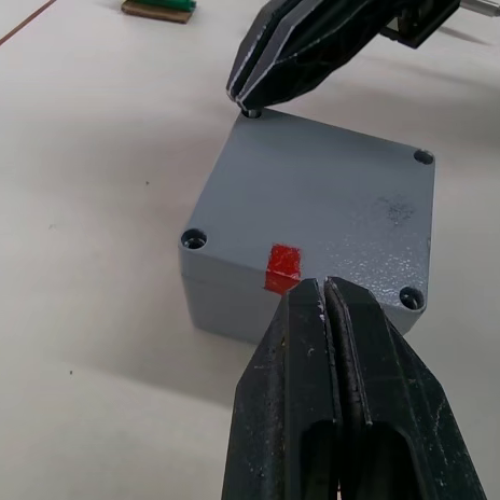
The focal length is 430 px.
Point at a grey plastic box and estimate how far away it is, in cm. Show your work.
Location: (342, 196)
Endpoints: (190, 221), (430, 236)
Span in the image = √((430 - 190)² + (236 - 221)²) = 240 px
Real span ≈ 7.3 cm
Distance from the camera = focal length · real span / span in the image = 430 · 7.3 / 240 = 13.1 cm
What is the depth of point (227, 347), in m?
0.165
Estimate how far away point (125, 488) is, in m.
0.136
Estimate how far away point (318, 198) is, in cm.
14.0
